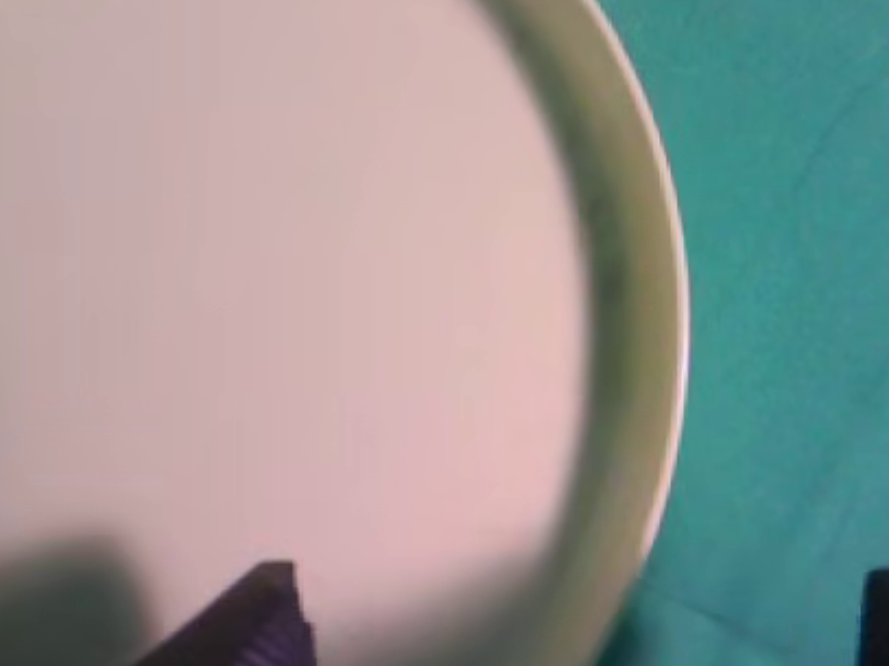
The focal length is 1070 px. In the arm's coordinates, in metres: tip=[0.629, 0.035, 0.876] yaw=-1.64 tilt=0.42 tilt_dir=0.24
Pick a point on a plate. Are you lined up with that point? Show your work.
Plate: at (285, 256)
Spot straight below the gripper: (620, 461)
Error right in the picture ~ -0.061 m
Error up in the picture ~ 0.036 m
Picture right, in the arm's axes = (cos(yaw), sin(yaw)) = (cos(-1.64), sin(-1.64)) = (-0.069, -0.998)
Picture up, in the arm's axes = (-sin(yaw), cos(yaw)) = (0.998, -0.069)
Move = error right * picture right + error up * picture up = -0.061 * (-0.069, -0.998) + 0.036 * (0.998, -0.069) = (0.040, 0.058) m
New position = tip + move = (0.629, 0.035) + (0.040, 0.058) = (0.669, 0.093) m
Length of the move = sqrt(0.040**2 + 0.058**2) = 0.070 m
Lined up (within 0.02 m)? 0.070 >= 0.02, so no
